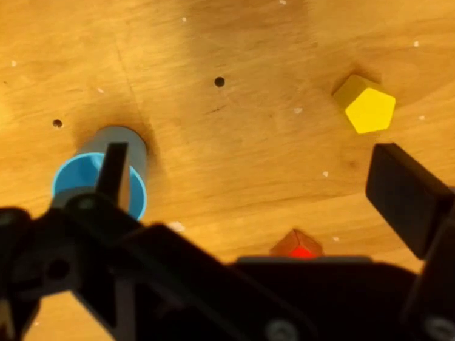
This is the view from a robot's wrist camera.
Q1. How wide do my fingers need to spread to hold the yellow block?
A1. 3.6 cm

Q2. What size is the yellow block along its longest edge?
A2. 5.2 cm

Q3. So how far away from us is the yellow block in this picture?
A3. 37.8 cm

